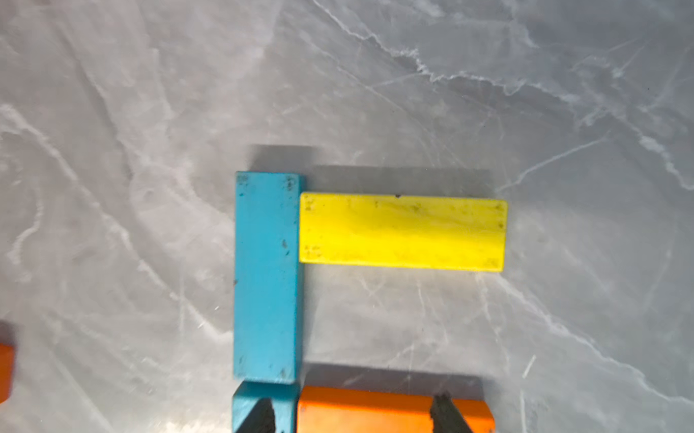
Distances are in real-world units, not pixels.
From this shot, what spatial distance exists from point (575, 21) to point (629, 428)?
7.10 inches

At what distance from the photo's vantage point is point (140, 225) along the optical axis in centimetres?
17.7

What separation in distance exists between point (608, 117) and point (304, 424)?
0.630 feet

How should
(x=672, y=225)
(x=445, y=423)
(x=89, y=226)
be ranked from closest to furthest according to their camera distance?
(x=445, y=423) < (x=672, y=225) < (x=89, y=226)

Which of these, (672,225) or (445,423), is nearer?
(445,423)

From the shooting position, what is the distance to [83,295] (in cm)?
18.2

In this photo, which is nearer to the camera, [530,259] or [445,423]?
[445,423]

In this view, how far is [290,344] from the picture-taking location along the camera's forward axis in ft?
0.514

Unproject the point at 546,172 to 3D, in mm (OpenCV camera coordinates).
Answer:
(93, -19, 157)

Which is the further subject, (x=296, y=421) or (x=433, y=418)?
(x=296, y=421)

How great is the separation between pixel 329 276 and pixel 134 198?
0.348 ft

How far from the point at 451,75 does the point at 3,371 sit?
267 millimetres

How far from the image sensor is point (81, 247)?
0.181 meters

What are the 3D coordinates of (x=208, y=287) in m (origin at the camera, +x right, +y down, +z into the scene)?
(-0.070, 0.034, 0.176)

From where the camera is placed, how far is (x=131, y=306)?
18.0 centimetres

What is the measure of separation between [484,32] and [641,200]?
4.02 inches

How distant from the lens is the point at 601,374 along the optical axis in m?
0.160

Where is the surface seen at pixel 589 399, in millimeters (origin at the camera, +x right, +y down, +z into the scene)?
(117, 82, 161)

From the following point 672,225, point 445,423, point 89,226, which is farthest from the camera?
point 89,226

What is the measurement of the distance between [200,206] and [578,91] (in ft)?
0.613

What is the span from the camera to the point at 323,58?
0.539ft

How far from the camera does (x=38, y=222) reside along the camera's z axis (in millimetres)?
183

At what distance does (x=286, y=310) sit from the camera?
0.512ft
